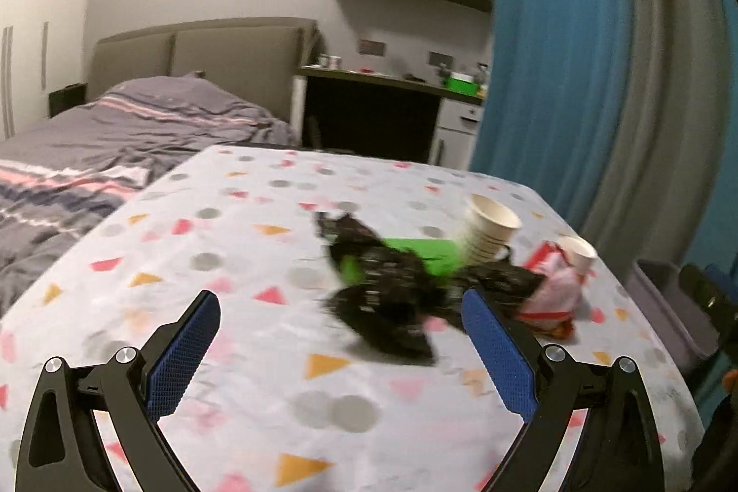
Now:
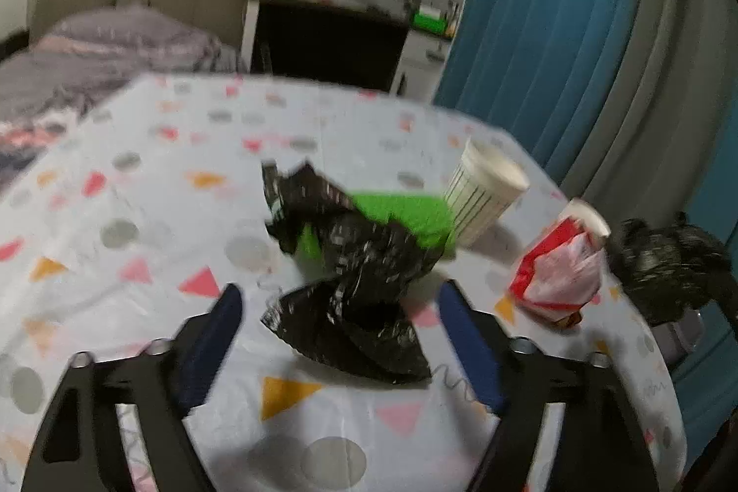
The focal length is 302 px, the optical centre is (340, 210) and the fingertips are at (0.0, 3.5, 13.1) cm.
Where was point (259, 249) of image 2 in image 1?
[315, 276]
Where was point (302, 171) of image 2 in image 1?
[344, 218]
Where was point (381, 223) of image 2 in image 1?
[396, 254]
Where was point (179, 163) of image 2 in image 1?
[249, 216]
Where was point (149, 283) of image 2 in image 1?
[231, 293]
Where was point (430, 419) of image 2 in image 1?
[431, 391]
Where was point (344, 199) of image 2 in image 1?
[374, 237]
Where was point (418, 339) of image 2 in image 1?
[424, 333]
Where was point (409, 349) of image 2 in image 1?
[416, 338]
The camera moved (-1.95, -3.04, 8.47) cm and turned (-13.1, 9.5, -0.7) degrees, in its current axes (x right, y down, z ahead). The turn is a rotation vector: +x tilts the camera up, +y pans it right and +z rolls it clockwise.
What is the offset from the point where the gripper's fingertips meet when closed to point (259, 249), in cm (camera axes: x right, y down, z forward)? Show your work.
Same point in image 1: (315, 276)
Lens distortion: small
Corrected for the turn = (315, 276) rotated by (13.1, -9.5, 0.7) degrees = (264, 206)
Disparity in y = 206 − 249 = -43 px
Pixels from centre = 206 − 210 = -4 px
Depth = (focal length × move down − pixels from centre × move ahead) / disparity = (302 × (-3.04) − (-4) × 8.47) / (-43) = (-918.08 − (-33.88)) / (-43) = -884.2 / (-43) = 20.6 cm
Right of the camera ≈ -5.7 cm
Down from the camera ≈ 2.7 cm
Offset = (right, down, depth) − fingertips = (-5.7, 2.7, 20.6) − (0.0, 3.5, 13.1) = (-5.7, -0.8, 7.5) cm
Between the fingers? no
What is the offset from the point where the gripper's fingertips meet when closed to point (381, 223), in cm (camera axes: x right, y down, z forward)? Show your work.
Same point in image 1: (396, 254)
Lens distortion: small
Corrected for the turn = (396, 254) rotated by (13.1, -9.5, 0.7) degrees = (345, 185)
Disparity in y = 185 − 223 = -38 px
Pixels from centre = 185 − 210 = -25 px
Depth = (focal length × move down − pixels from centre × move ahead) / disparity = (302 × (-3.04) − (-25) × 8.47) / (-38) = (-918.08 − (-211.75)) / (-38) = -706.33 / (-38) = 18.6 cm
Right of the camera = (x − centre x) × depth / focal length = (381 − 340) × 18.6 / 302 = 2.5 cm
Down from the camera = (y − centre y) × depth / focal length = (223 − 210) × 18.6 / 302 = 0.8 cm
Offset = (right, down, depth) − fingertips = (2.5, 0.8, 18.6) − (0.0, 3.5, 13.1) = (2.5, -2.7, 5.5) cm
Between the fingers? no
